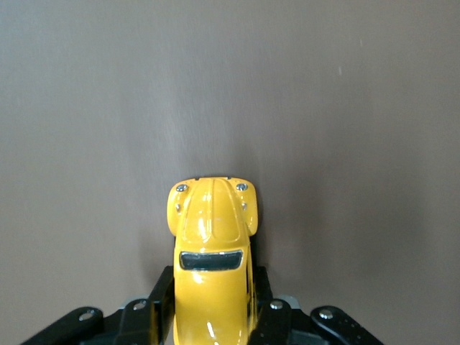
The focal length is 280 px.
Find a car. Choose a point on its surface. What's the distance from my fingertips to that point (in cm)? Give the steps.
Where the fingertips would meet: at (214, 280), depth ≈ 16.4 cm
Car: at (213, 219), depth ≈ 13.3 cm
Ahead = object depth − fingertip depth = 13.3 − 16.4 = -3.1 cm
Right of the fingertips ≈ 0.1 cm
Down from the fingertips ≈ -4.1 cm
Total distance = √(ahead² + right² + down²) = √((-3.1)² + 0.1² + (-4.1)²) = 5.1 cm
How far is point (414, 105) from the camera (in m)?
0.149
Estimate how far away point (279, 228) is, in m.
0.157
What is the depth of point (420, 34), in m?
0.147
